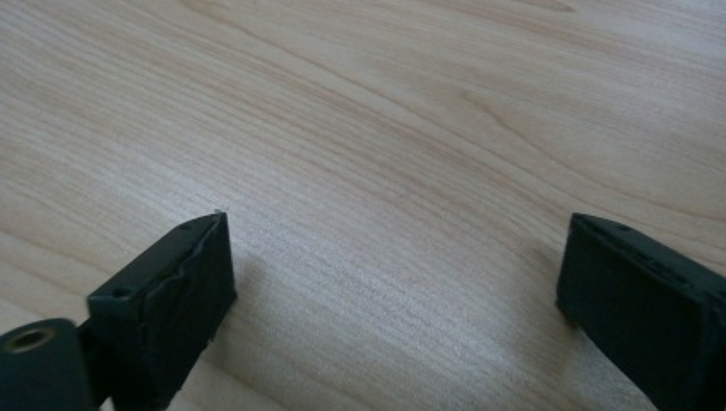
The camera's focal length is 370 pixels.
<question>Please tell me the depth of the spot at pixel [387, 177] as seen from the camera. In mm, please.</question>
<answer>116 mm</answer>
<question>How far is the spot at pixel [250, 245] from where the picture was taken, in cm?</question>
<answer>10.6 cm</answer>
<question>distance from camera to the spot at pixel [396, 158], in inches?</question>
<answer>4.7 in</answer>
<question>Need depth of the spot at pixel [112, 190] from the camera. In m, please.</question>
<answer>0.113 m</answer>
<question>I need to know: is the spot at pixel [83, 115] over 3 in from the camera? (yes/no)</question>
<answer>yes</answer>
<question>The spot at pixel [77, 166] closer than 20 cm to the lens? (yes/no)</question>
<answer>yes</answer>
